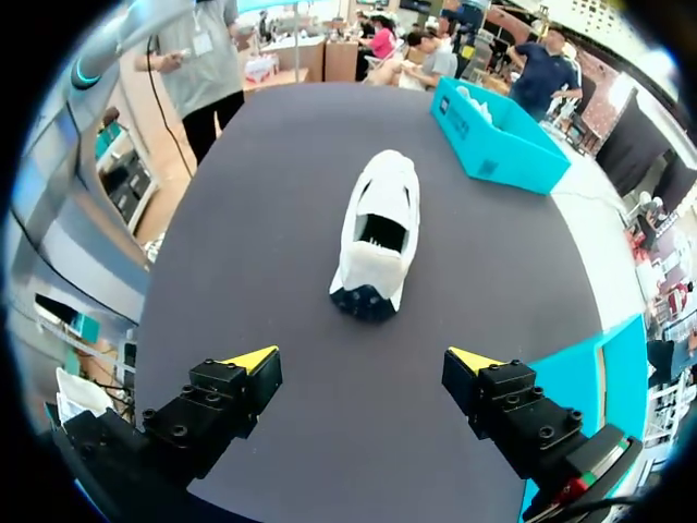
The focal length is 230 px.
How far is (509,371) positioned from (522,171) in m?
0.555

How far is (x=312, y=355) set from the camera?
0.882 ft

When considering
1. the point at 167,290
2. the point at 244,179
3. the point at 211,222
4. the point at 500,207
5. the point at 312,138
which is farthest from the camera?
the point at 312,138

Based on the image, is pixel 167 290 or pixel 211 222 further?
pixel 211 222

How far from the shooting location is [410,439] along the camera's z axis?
22.7 centimetres

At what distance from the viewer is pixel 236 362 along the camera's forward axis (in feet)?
0.280

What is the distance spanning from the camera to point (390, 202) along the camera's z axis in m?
0.266

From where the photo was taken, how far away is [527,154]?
0.373m

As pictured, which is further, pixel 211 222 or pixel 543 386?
pixel 211 222

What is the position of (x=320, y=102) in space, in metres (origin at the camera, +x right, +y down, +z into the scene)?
(-0.135, -0.522, 0.580)

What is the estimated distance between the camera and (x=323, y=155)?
0.444 m

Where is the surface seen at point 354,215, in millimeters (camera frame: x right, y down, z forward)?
(-11, -64, 272)

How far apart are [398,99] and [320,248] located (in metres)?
0.662

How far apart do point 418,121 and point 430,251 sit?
460 millimetres

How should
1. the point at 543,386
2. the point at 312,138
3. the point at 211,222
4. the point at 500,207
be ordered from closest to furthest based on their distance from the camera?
the point at 543,386, the point at 211,222, the point at 500,207, the point at 312,138

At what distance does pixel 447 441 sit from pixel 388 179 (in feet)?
1.201

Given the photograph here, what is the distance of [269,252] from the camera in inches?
12.97

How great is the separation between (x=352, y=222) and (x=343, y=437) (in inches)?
10.41

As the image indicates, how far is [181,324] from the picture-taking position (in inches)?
10.25

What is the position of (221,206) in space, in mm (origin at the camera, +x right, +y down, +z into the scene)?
(-269, -117, 363)

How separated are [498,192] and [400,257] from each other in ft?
1.336

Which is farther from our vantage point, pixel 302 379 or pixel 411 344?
pixel 411 344

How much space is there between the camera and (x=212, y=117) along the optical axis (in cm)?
69.8
